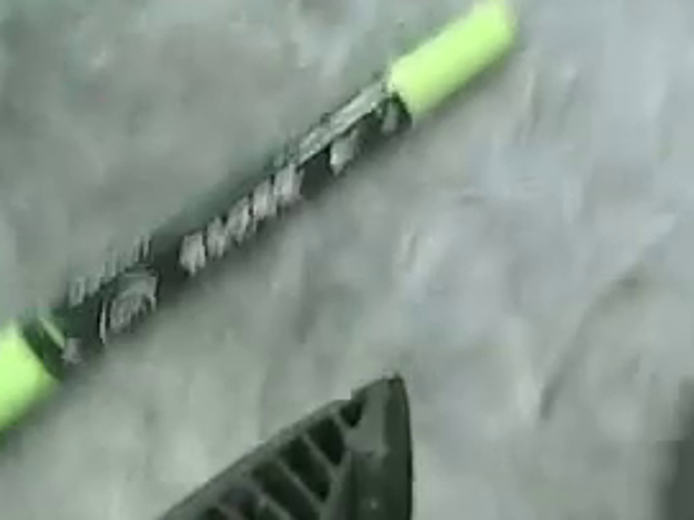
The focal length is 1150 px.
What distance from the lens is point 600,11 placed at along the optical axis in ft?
0.706

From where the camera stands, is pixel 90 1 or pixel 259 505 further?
pixel 90 1

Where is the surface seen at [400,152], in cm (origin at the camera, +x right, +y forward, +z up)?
(1.0, 20.8, 1.9)

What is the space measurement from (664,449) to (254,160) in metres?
0.088

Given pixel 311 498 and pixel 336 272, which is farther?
pixel 336 272

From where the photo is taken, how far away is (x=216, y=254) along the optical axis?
20.3 cm

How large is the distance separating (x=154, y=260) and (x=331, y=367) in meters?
0.035

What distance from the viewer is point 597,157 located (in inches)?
8.25

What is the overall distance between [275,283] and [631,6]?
86mm

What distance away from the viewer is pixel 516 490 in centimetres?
19.8

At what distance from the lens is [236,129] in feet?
0.681

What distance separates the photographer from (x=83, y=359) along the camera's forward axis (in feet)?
0.654

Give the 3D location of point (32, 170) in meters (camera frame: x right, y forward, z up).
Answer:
(-0.053, 0.205, 0.015)

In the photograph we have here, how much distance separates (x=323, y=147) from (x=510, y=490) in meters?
0.068

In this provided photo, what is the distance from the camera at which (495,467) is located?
0.650 ft

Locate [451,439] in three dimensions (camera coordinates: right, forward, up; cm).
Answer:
(1.8, 19.9, -3.1)

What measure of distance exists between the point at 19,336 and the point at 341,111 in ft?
0.214

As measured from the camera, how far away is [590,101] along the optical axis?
212mm

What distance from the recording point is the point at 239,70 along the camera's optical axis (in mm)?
210

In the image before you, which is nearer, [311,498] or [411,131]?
[311,498]

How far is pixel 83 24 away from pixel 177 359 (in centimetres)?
6.1
